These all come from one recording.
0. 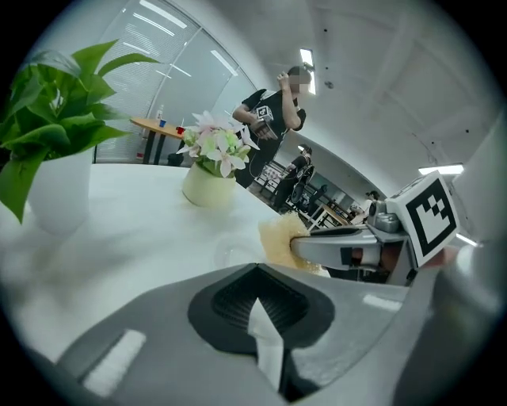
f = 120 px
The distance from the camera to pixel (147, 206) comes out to 0.164 m.
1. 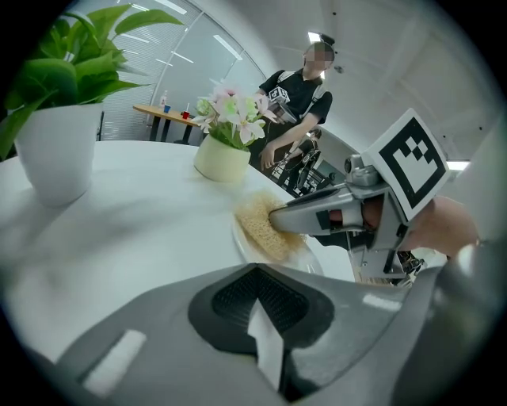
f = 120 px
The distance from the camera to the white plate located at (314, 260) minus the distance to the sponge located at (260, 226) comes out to 0.045 m.
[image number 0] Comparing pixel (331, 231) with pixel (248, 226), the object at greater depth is pixel (248, 226).
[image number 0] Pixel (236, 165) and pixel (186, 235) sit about 0.141 m from each other.
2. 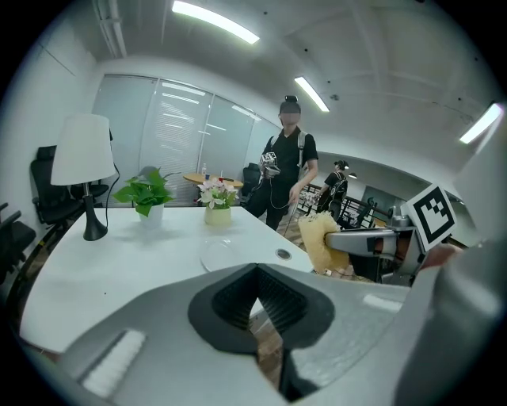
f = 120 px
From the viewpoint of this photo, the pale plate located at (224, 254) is 0.357 m away.
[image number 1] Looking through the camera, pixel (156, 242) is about 0.091 m away.
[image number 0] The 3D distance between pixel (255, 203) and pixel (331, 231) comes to 0.310 m.
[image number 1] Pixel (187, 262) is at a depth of 0.095 m.
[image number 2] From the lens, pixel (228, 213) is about 0.539 m away.
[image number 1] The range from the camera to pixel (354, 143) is 2.315 m.
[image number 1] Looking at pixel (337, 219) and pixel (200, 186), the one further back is pixel (200, 186).
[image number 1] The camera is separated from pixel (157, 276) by 0.071 m.
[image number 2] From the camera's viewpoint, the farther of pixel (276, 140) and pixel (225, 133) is pixel (225, 133).
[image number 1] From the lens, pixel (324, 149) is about 3.116 m away.
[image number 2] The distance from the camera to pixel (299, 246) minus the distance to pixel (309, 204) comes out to -0.767 m.
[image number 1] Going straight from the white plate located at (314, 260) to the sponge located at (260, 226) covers 0.134 m.
